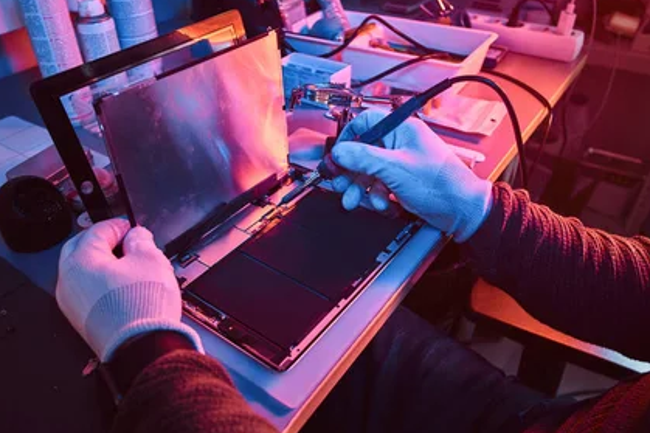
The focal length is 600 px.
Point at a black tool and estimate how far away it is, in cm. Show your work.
Position in the image: (401, 118)
Endpoints: (283, 199), (506, 96)
Apparent span = sqrt((506 - 283)**2 + (199 - 96)**2) = 246 px
Actual span ~ 23.5 cm
Distance = focal length * actual span / apparent span = 600 * 23.5 / 246 = 57.3 cm
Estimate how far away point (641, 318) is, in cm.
52.4
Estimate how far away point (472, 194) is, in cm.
54.6
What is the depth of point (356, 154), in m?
0.556
